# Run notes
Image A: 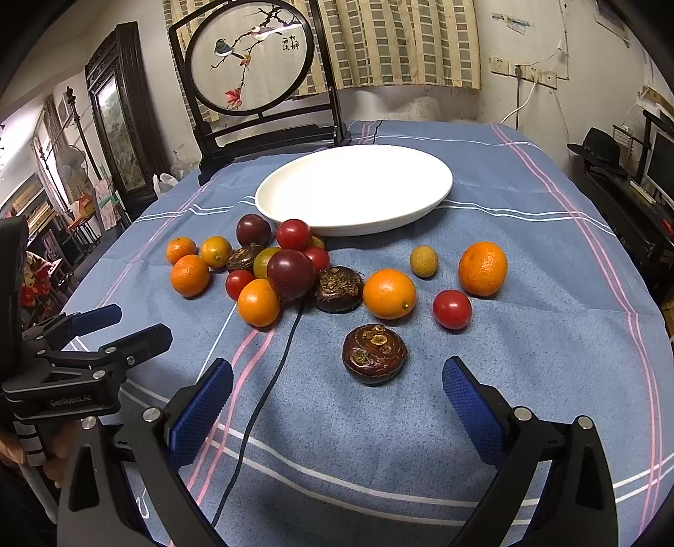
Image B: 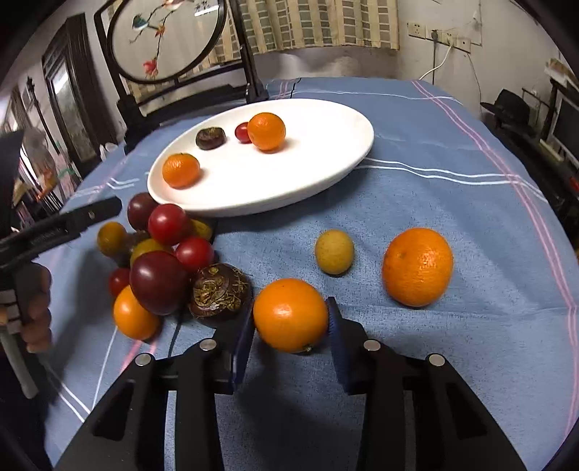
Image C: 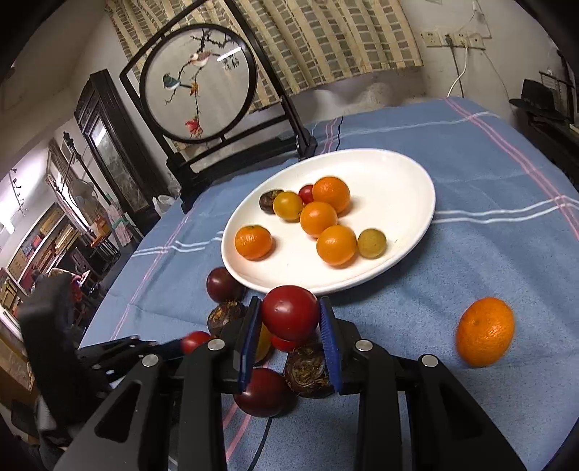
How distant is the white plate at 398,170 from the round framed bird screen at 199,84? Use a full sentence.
The round framed bird screen at 199,84 and the white plate at 398,170 are 434 mm apart.
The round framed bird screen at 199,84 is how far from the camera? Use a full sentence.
Seen from the camera, the round framed bird screen at 199,84 lies at a depth of 359 mm.
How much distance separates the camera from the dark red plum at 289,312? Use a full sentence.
Looking through the camera, the dark red plum at 289,312 is about 113 mm away.
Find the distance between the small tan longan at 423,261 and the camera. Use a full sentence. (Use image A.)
Seen from the camera, the small tan longan at 423,261 lies at a depth of 207 mm.
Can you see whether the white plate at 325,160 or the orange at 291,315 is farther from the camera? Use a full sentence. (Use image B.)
Given the white plate at 325,160 and the orange at 291,315, the farther one from the lens is the white plate.
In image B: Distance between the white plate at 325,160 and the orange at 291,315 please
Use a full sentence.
The 3D distance between the white plate at 325,160 and the orange at 291,315 comes to 167 mm.
